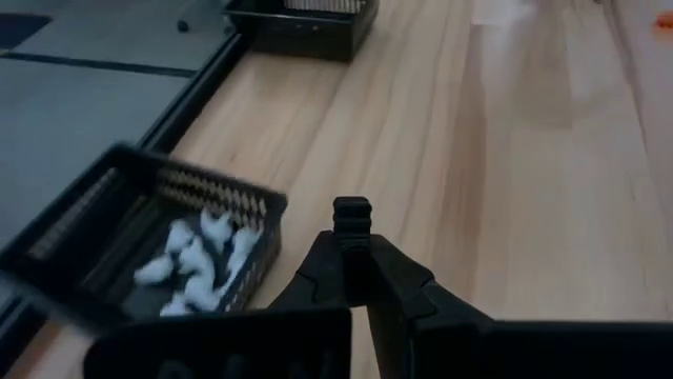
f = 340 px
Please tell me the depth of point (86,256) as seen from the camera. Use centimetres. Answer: 24.6
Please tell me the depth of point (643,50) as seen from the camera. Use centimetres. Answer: 31.4
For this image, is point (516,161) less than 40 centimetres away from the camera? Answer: Yes.
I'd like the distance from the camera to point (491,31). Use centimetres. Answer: 36.2
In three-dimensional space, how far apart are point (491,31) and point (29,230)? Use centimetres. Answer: 43.7
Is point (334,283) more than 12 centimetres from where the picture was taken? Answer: No.
